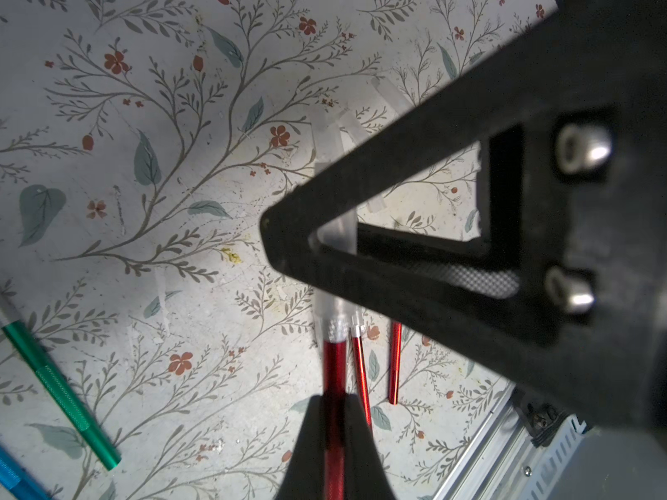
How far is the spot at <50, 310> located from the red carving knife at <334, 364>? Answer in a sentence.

Measured in 3D, the distance from the spot at <50, 310> to the red carving knife at <334, 364> is 176 mm.

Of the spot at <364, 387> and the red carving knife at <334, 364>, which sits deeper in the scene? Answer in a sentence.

Of the spot at <364, 387> and the red carving knife at <334, 364>, the one farther from the camera is the spot at <364, 387>.

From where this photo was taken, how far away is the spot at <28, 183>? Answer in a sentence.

The distance between the lens and the spot at <28, 183> is 155 mm.

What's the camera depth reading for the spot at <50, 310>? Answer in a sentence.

The spot at <50, 310> sits 157 mm from the camera.

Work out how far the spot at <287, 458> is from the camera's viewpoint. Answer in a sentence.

In this image, the depth of the spot at <287, 458> is roughly 206 mm.

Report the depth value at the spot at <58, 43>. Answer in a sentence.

Measured from the camera, the spot at <58, 43> is 162 mm away.

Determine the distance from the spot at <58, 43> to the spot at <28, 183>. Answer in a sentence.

The vector from the spot at <58, 43> to the spot at <28, 183> has a length of 79 mm.

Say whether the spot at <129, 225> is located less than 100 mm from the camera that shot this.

Nope

